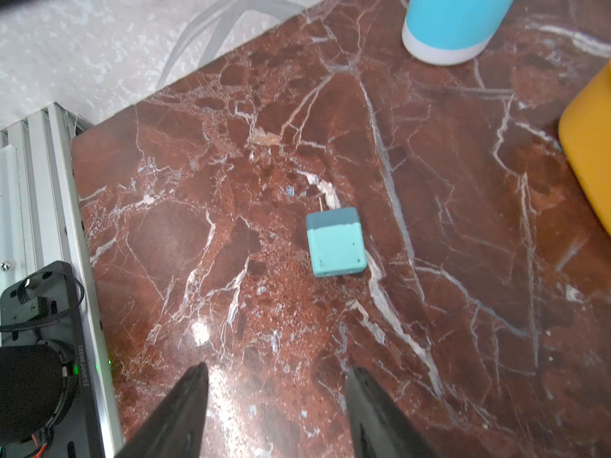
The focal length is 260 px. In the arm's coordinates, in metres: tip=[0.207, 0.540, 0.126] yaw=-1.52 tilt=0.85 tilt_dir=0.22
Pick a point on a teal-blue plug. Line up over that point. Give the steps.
Teal-blue plug: pixel (333, 228)
Where the gripper would land: (302, 358)
Error right in the picture ≈ 0.027 m
Error up in the picture ≈ 0.087 m
Picture right, in the arm's axes = (cos(yaw), sin(yaw)) = (cos(-1.52), sin(-1.52)) = (0.051, -0.999)
Picture up, in the arm's axes = (-sin(yaw), cos(yaw)) = (0.999, 0.051)
Move = error right × picture right + error up × picture up = 0.027 × (0.051, -0.999) + 0.087 × (0.999, 0.051) = (0.088, -0.023) m
New position = tip + move = (0.207, 0.540) + (0.088, -0.023) = (0.295, 0.517) m
Length of the move = √(0.088² + (-0.023)²) = 0.091 m
Lined up before the move (within 0.02 m)? 0.091 ≥ 0.02, so no
